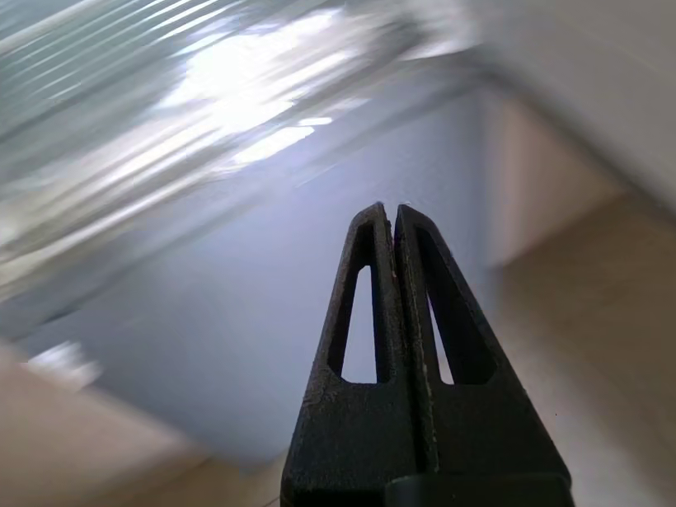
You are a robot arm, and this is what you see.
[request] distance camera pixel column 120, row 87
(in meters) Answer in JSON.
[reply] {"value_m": 0.468}
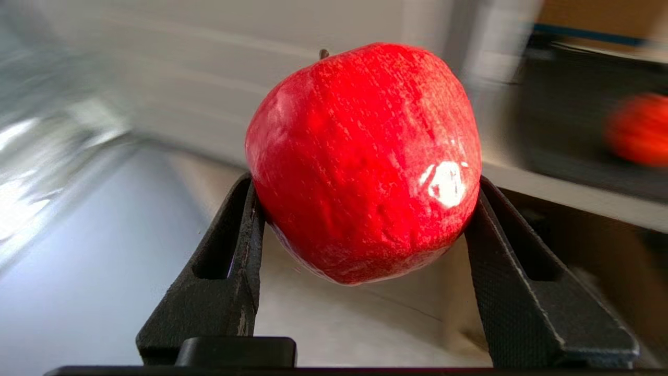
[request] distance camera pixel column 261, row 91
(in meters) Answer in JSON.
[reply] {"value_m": 0.374}
